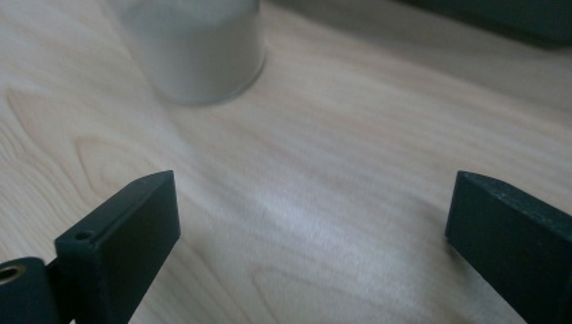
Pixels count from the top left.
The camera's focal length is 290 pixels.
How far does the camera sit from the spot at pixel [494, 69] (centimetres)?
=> 12.3
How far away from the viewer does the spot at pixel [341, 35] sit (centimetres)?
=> 14.1
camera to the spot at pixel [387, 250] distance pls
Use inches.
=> 3.5
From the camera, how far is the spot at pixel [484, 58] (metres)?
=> 0.127
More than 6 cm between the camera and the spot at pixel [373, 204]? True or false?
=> True
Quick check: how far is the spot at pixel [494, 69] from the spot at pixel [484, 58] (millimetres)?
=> 7
